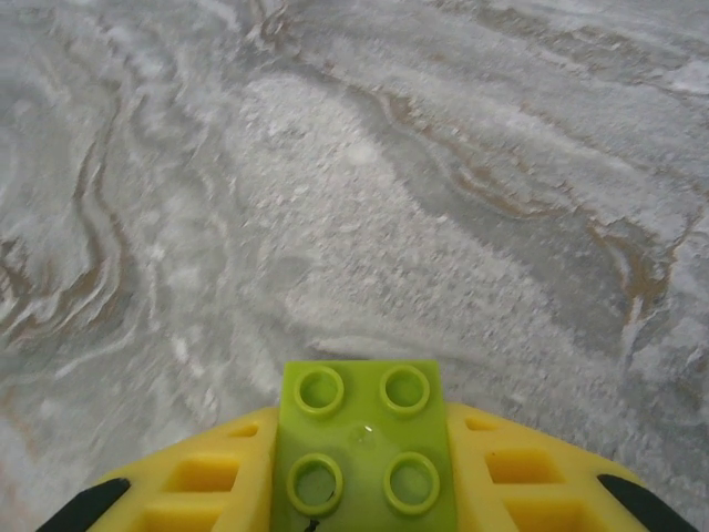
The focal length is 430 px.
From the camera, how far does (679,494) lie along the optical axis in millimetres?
91

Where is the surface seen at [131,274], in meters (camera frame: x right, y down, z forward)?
(-0.065, 0.002, 0.124)

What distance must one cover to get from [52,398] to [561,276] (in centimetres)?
13.6

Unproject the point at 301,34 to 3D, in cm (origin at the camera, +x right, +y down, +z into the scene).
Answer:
(-2.6, -11.0, 20.5)

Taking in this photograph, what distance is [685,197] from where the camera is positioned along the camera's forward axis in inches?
5.61

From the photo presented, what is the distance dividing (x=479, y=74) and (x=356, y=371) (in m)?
0.153

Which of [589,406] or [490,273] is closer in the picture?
[589,406]

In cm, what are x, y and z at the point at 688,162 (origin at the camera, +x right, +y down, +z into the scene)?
(11.8, -3.7, 15.2)

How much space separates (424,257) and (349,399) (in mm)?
57

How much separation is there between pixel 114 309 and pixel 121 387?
0.076 feet

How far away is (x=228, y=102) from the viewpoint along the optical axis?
0.566ft

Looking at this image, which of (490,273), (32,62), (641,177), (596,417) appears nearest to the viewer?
(596,417)

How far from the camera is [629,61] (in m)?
0.192

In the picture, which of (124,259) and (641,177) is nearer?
(124,259)

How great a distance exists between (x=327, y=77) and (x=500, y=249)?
0.108 metres

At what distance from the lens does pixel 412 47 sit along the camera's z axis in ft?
0.650

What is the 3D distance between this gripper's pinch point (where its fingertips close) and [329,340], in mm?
26

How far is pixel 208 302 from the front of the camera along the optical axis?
118 mm

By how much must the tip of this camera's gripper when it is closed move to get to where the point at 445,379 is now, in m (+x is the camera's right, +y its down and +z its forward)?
(0.021, -0.008, 0.012)

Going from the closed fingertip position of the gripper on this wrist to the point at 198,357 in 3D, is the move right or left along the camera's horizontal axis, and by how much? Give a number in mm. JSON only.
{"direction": "left", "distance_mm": 41}

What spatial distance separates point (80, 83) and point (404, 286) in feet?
0.539

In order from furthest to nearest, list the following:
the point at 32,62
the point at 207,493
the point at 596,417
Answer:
the point at 32,62 → the point at 596,417 → the point at 207,493

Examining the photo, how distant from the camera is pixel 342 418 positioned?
8.0cm

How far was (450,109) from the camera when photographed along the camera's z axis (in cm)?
17.0

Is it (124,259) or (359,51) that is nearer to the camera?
(124,259)

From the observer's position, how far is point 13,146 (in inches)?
6.16

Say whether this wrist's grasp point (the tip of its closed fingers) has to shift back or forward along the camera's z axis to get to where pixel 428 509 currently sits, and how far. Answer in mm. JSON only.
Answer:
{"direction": "back", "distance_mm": 37}
